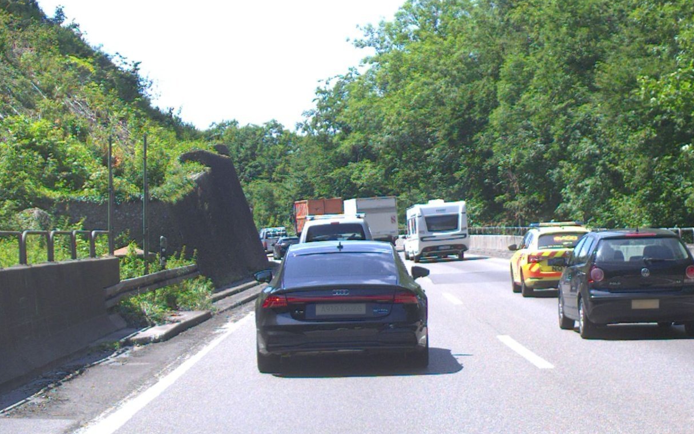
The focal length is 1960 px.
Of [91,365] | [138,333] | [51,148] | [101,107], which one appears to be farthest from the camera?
[101,107]

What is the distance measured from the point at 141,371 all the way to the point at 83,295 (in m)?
2.93

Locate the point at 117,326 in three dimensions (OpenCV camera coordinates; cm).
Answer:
(-320, 152, 2725)

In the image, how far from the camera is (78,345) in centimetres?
2361

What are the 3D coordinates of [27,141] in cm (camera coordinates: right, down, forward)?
(-785, -183, 4802)

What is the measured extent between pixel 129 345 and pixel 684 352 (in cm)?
738

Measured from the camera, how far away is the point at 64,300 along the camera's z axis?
2370 centimetres

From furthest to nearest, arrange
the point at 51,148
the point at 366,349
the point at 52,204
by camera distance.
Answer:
the point at 51,148, the point at 52,204, the point at 366,349

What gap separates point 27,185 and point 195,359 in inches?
857

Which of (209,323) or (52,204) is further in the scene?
(52,204)

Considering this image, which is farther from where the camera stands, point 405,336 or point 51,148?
point 51,148

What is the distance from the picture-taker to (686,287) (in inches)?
996

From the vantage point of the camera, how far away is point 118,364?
2348cm

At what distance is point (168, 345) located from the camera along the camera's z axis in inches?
1070

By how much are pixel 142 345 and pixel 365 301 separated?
23.4 feet

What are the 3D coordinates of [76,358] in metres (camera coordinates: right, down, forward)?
(-3.20, 1.66, 23.10)

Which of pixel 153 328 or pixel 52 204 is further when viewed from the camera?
pixel 52 204

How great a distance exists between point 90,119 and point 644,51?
24.6 meters

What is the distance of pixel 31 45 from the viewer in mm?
65705

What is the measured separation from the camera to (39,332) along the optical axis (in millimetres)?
21641

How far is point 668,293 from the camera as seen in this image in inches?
992

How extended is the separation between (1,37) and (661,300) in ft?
138

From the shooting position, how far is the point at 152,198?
46555mm
